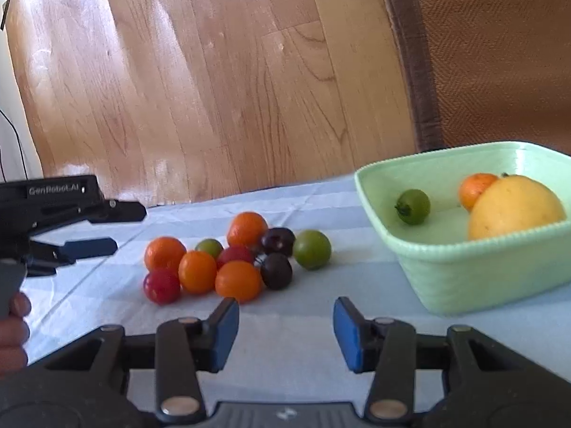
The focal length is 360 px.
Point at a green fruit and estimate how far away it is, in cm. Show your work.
Location: (414, 206)
Endpoints: (400, 194), (426, 219)
Apparent size = √((426 - 400)² + (219 - 194)²) = 36 px
True size ≈ 2.9 cm
Depth = focal length × true size / apparent size = 360 × 2.9 / 36 = 29.0 cm
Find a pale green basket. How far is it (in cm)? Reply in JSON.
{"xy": [500, 259], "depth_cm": 14.3}
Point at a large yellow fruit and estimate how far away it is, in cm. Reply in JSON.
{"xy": [517, 207], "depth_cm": 15.5}
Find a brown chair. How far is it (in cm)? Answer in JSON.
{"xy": [514, 56], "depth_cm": 33.9}
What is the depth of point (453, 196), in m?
0.29
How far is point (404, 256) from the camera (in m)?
0.16
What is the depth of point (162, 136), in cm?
55.1
